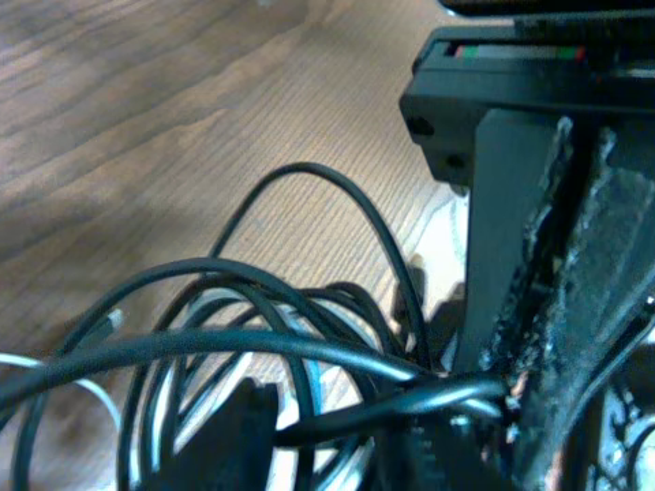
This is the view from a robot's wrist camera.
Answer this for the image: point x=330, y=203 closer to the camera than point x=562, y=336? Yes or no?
no
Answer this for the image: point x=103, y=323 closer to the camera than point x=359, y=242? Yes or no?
yes
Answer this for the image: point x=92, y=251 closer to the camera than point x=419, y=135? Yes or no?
no
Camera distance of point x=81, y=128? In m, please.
0.23
